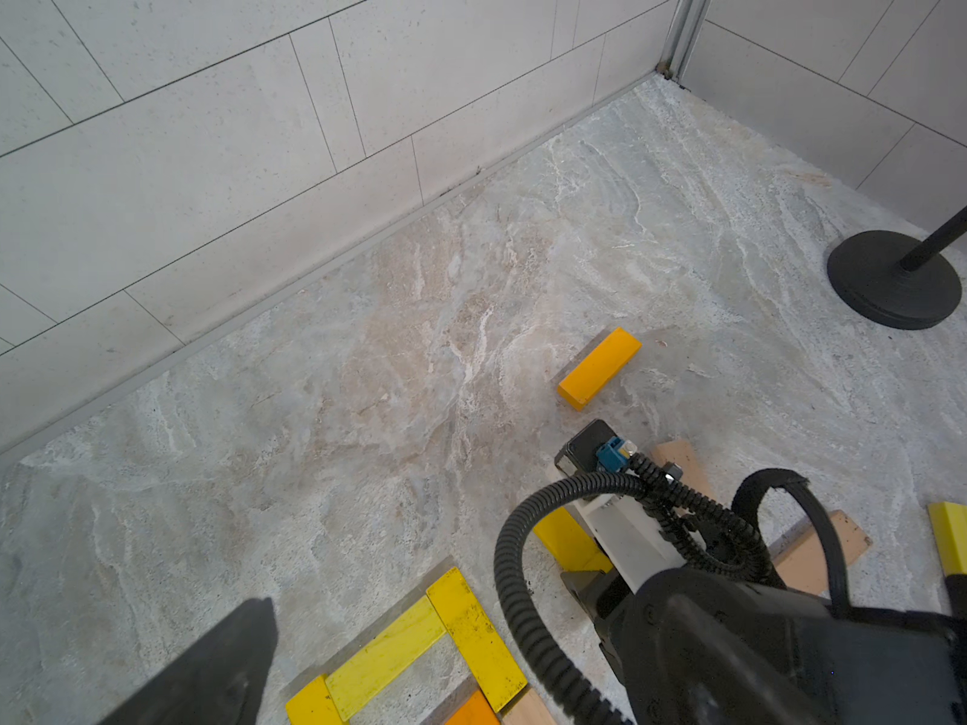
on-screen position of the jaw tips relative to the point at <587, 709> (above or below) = above
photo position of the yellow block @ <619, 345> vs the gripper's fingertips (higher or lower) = higher
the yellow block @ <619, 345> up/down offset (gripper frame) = 6.2 cm down
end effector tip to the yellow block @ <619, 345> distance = 34.3 cm
